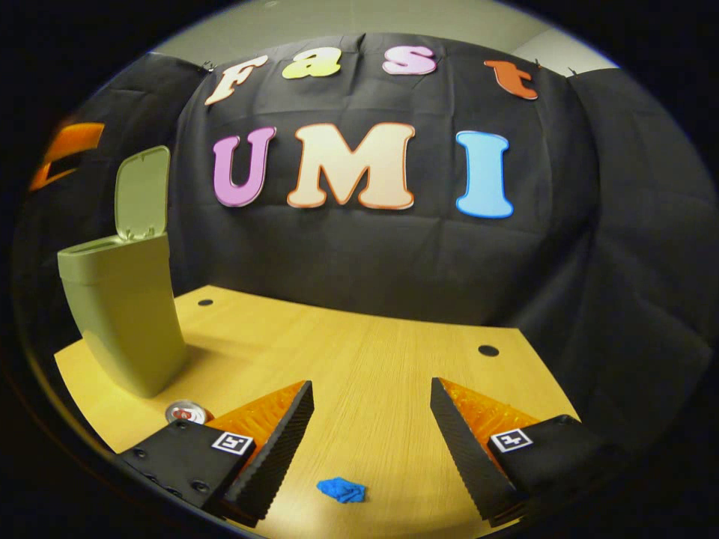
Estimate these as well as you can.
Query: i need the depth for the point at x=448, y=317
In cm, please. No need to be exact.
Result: 68 centimetres
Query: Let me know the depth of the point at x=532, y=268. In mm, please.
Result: 589 millimetres
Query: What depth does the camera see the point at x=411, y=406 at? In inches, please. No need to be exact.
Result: 14 inches
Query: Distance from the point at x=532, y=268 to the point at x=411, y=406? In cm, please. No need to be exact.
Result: 57 centimetres
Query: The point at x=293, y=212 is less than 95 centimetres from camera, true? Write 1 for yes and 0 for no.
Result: 1
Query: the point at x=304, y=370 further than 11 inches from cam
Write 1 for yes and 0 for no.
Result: 1
